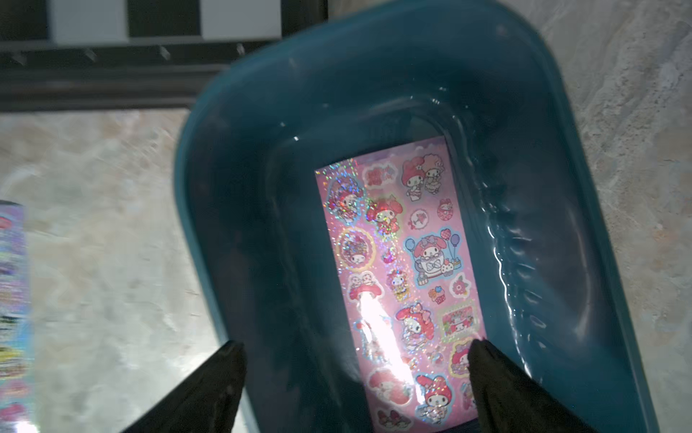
(1) Which is nearer in depth, the spot at (624, 21) or the spot at (172, 32)?
Solution: the spot at (172, 32)
(2) In three-dimensional space, how far apart are the spot at (624, 21) and the spot at (427, 230)? [cm] No need to be exact.
Solution: 18 cm
(3) Find the depth of the spot at (302, 262). [cm] No need to be exact.
Solution: 17 cm
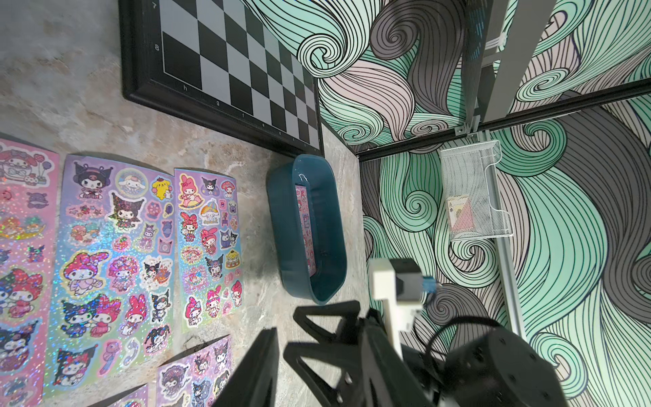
(4) Which is nearer in depth, the spot at (533, 249) or the spot at (408, 154)?
Solution: the spot at (533, 249)
(5) In three-dimensional space, how far apart are the spot at (454, 371) and the spot at (367, 240)? [cm] No need to be exact.
Solution: 69 cm
(6) Find the depth of the spot at (454, 371). [cm] No need to be exact.
Solution: 22 cm
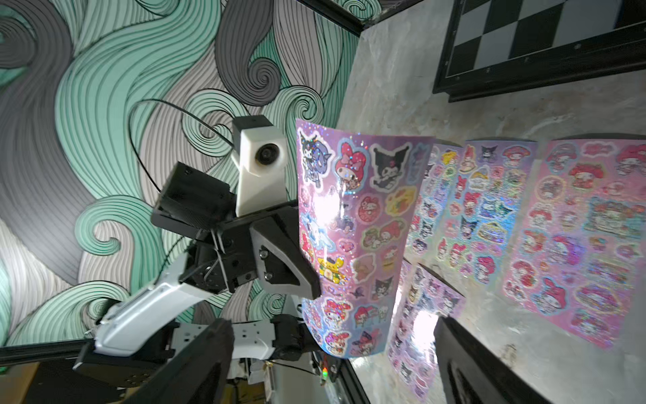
(7) Which is nearer in depth, the spot at (181, 266) or the spot at (199, 49)?
Solution: the spot at (181, 266)
(8) In three-dimensional space, how far apart are the spot at (183, 369) and the spot at (199, 49)? [cm] No need to be exact.
Solution: 69 cm
(9) Find the depth of the spot at (490, 227). [cm] No need to be exact.
Solution: 28 cm
